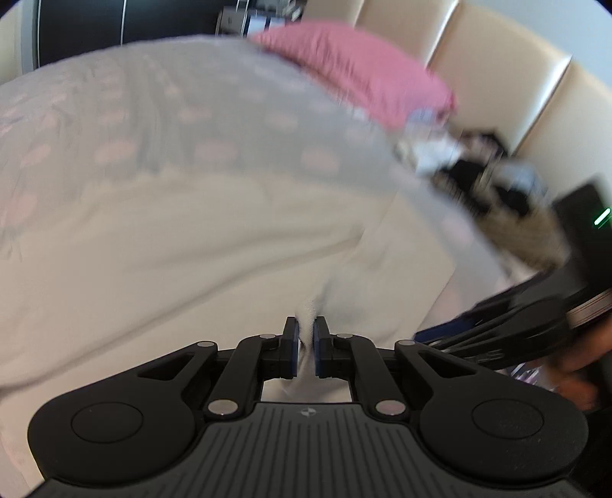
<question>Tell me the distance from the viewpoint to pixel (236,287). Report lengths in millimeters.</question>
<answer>276 millimeters</answer>
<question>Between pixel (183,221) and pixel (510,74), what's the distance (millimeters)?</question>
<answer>1058 millimeters</answer>
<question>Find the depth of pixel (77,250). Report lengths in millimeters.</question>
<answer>240 millimeters</answer>
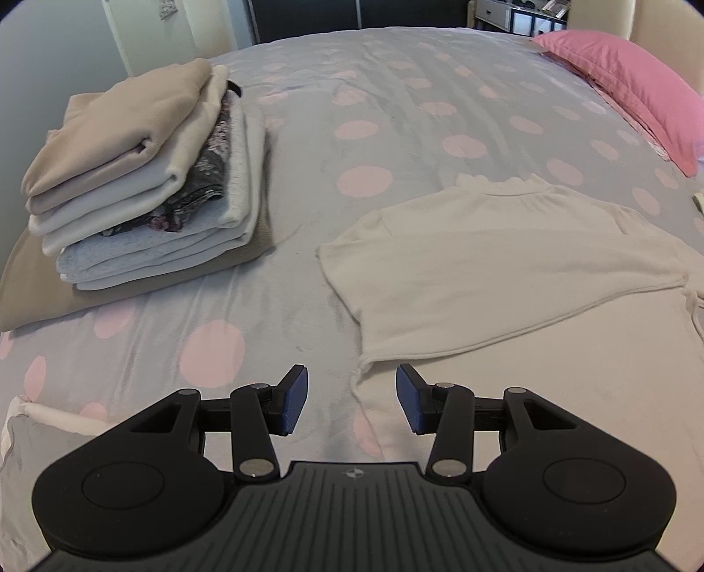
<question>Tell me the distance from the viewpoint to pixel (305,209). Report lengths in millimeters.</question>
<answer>393 millimeters</answer>
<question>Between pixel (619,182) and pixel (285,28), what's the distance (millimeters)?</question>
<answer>2229 millimeters</answer>
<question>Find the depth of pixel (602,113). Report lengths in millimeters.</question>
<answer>572 millimeters</answer>
